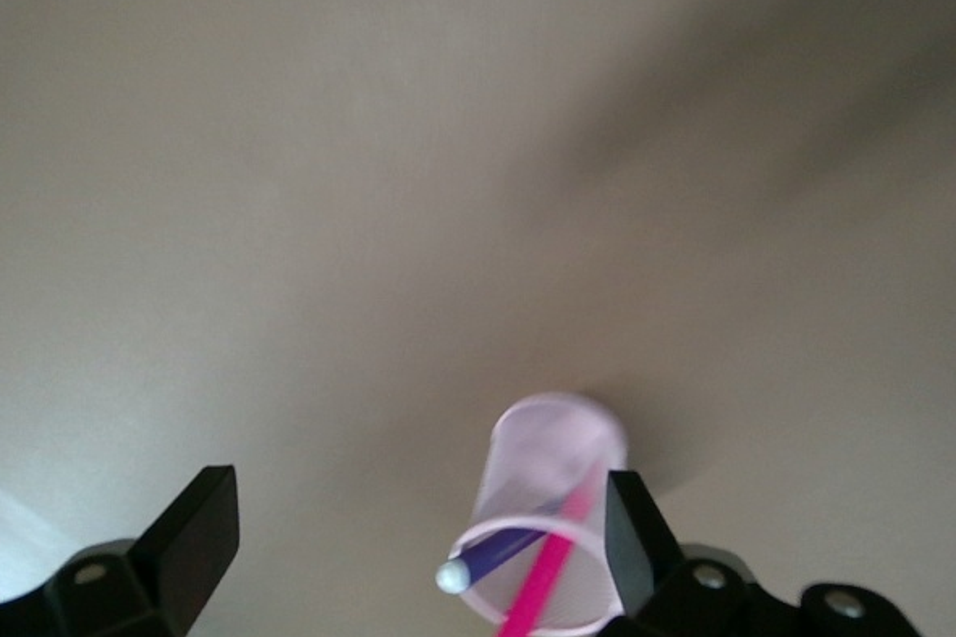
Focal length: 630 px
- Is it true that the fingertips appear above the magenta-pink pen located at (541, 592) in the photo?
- Yes.
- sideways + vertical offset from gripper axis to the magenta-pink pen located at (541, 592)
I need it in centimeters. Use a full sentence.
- The alignment correction needed for the magenta-pink pen located at (541, 592) in gripper coordinates is 5.1 cm right and 14.4 cm down.
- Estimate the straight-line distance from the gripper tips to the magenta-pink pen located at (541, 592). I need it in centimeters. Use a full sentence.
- Distance from the claw tips to the magenta-pink pen located at (541, 592) is estimated at 22.2 cm.
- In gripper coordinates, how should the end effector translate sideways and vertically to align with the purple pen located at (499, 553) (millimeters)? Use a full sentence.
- To center the purple pen located at (499, 553) on the tool axis, the gripper moves 27 mm right and 112 mm down.
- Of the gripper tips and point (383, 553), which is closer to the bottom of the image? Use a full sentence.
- Point (383, 553) is nearer the bottom of the image than the gripper tips.
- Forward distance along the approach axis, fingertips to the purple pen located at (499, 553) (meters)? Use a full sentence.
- Along where the gripper points, the separation between its tips and the purple pen located at (499, 553) is 0.147 m.
